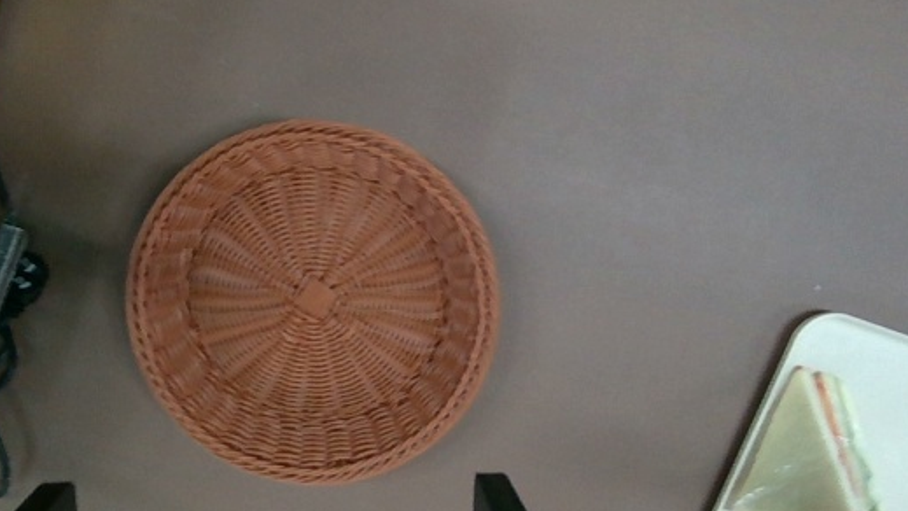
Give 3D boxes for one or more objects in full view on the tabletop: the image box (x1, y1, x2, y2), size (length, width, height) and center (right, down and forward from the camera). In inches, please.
- brown wicker basket: [128, 121, 499, 483]; [11.2, 11.1, 2.3]; [-4.5, 1.5, 21.6] in

